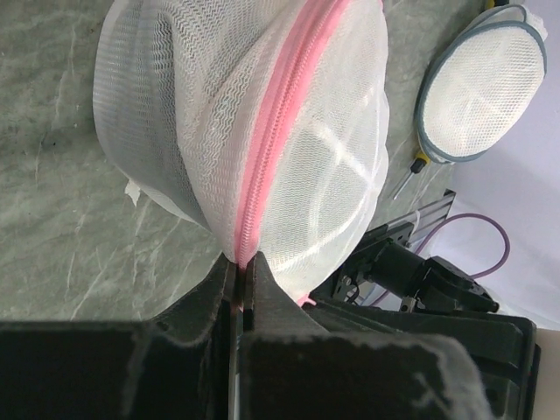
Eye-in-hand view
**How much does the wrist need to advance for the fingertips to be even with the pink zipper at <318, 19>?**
36mm.

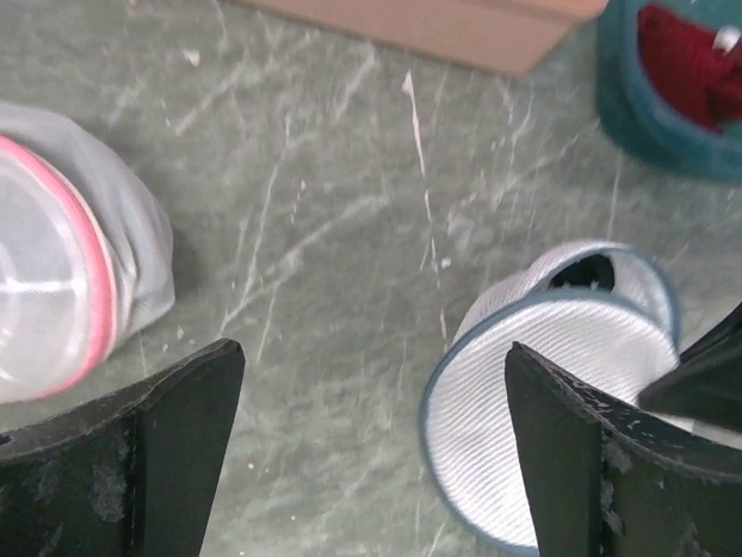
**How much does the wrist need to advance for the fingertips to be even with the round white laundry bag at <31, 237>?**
94mm.

